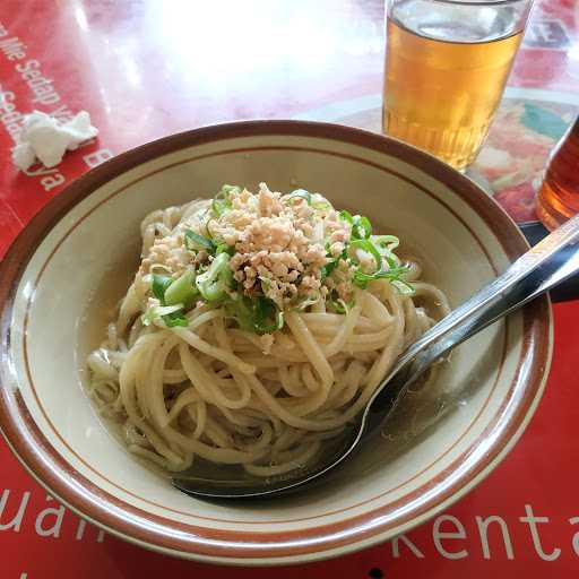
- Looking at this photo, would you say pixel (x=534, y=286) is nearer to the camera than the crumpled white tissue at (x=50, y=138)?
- Yes
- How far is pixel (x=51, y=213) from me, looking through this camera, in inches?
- 13.2 in
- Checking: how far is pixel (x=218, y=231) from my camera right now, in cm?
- 32.7 cm
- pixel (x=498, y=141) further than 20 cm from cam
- Yes
